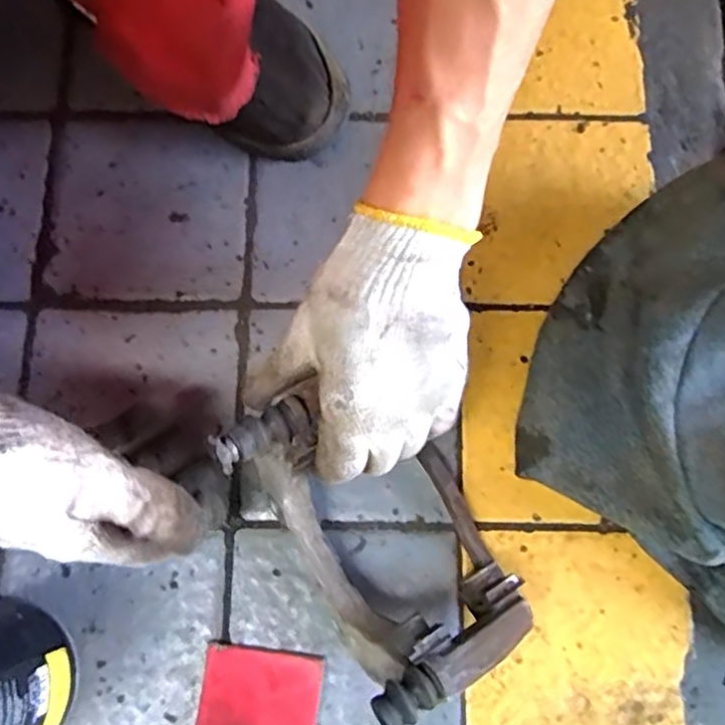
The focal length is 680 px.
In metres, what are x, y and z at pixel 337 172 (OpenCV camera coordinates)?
(-0.019, -0.145, 0.514)

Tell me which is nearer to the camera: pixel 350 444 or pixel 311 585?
pixel 350 444

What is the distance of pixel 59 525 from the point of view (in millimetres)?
331

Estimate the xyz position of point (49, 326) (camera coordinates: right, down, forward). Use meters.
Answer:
(-0.225, -0.026, 0.489)

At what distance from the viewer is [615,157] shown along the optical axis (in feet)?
1.69

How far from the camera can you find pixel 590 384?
0.44 meters

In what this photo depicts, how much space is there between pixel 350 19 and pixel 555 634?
0.48 m

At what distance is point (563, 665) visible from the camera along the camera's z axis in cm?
43.6

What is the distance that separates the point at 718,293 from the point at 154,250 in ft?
1.25

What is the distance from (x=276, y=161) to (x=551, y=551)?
343mm

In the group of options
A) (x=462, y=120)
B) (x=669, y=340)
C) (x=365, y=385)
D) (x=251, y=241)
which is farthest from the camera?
(x=251, y=241)

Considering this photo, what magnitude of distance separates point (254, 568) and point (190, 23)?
0.33 metres

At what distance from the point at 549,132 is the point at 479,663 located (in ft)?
1.25

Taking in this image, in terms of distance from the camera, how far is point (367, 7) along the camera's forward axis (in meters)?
0.55

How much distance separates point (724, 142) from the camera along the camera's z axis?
0.54 m

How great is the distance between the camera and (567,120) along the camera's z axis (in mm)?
521

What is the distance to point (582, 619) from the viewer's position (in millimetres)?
441

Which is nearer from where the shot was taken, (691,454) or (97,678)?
(691,454)

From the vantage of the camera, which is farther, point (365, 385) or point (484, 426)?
point (484, 426)

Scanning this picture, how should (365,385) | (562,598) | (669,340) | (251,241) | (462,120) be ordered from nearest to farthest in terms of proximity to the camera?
(462,120) < (365,385) < (669,340) < (562,598) < (251,241)

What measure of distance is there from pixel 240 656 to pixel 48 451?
7.83 inches

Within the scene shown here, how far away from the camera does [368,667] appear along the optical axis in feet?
1.35

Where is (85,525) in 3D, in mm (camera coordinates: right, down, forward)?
(-137, 80, 337)
